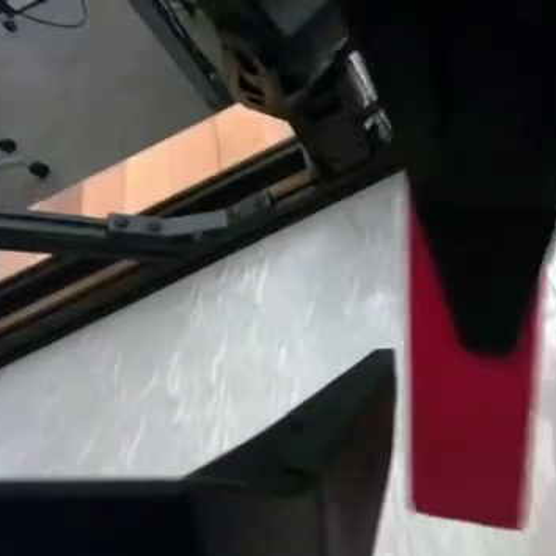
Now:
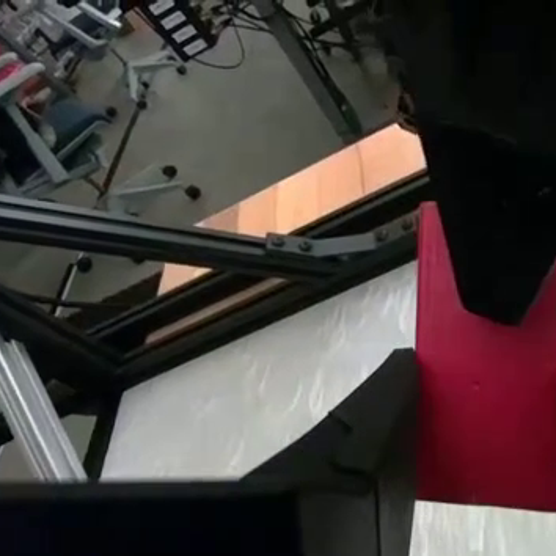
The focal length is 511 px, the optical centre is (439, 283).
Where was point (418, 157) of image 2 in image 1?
[276, 134]
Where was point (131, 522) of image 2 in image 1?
on the gripper
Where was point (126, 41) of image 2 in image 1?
out of view
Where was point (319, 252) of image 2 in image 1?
[169, 231]
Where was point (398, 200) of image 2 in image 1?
[253, 175]
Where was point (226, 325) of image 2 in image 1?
[72, 313]
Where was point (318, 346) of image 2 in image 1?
[174, 326]
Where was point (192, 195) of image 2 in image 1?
[38, 173]
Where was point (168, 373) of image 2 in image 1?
[8, 367]
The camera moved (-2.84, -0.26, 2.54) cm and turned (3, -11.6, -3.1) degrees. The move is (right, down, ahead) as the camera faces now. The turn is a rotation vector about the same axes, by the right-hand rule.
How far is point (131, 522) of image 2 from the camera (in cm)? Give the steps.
Match in image 1: it moves with the camera, so can't triangulate
Depth ~ 3.4 cm
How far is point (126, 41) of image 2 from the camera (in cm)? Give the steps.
Match in image 1: out of view, so can't triangulate
Depth ~ 346.9 cm
